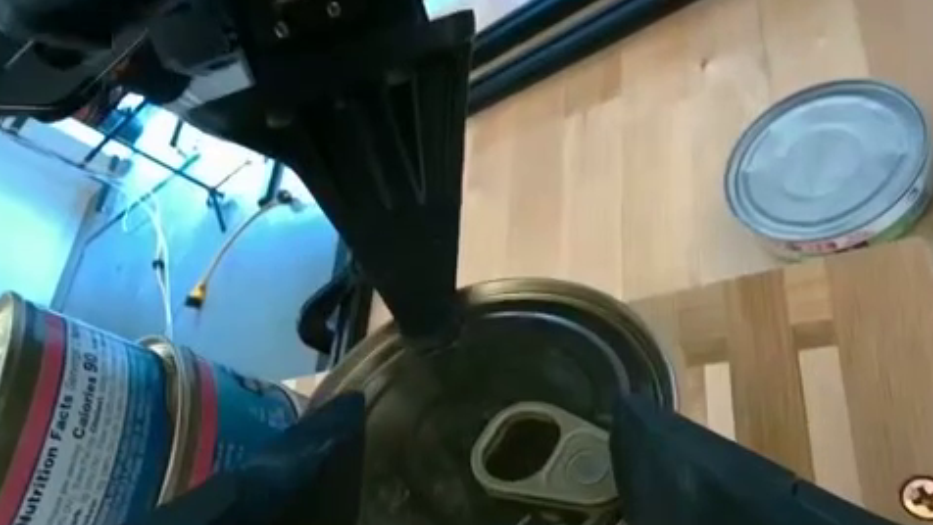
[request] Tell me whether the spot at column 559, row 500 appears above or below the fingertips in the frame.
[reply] below
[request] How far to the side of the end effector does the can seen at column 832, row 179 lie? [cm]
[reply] 17.6 right
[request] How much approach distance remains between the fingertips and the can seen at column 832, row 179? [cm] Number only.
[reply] 20.1
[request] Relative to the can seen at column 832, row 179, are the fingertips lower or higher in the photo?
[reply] lower
